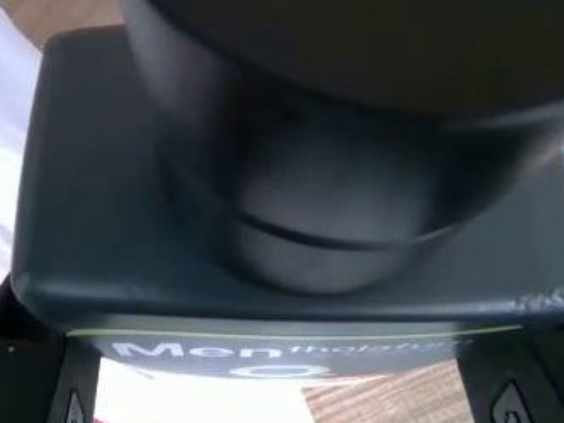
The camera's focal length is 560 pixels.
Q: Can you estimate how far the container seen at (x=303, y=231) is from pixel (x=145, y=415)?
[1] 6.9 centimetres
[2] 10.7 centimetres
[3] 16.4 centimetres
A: 3
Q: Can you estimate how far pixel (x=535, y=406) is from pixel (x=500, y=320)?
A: 1.5 centimetres
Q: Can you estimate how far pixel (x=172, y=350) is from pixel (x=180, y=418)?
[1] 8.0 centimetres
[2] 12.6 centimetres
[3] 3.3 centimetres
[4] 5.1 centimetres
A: 2
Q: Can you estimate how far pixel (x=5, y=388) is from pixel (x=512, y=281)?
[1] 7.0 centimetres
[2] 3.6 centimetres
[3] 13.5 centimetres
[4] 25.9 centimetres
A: 1
